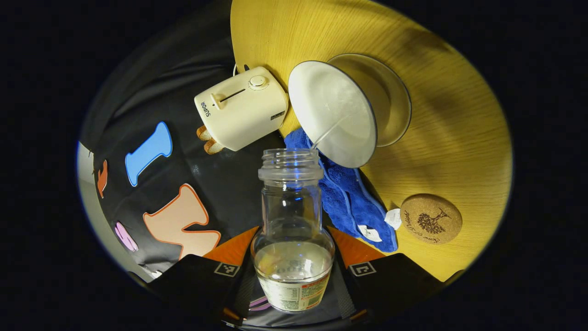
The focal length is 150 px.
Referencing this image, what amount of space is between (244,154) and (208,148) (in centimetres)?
15.7

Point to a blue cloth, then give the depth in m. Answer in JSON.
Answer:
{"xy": [348, 197], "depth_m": 0.273}

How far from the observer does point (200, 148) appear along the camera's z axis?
1.307 ft

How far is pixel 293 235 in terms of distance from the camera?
0.094 meters

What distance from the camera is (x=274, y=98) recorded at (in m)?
0.228

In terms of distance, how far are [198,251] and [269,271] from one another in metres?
0.450

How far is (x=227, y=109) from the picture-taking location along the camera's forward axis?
0.663 feet

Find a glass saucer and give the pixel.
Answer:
[395,108]

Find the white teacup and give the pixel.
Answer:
(333,112)

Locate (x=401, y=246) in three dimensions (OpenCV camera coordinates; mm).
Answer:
(245, 202, 219)

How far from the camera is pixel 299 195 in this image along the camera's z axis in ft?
0.304

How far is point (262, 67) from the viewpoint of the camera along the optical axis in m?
0.228

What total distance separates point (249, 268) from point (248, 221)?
353mm

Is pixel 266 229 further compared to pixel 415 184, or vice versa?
pixel 415 184

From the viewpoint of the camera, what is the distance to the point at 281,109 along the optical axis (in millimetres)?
248

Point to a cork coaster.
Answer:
(431, 218)

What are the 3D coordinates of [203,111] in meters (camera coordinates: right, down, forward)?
(-0.143, -0.103, 0.187)

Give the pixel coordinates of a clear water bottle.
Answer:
[292,216]

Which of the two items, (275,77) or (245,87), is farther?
(275,77)

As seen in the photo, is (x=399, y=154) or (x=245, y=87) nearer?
(x=399, y=154)

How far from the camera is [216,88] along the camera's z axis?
0.640 ft

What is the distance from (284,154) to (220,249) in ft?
0.322
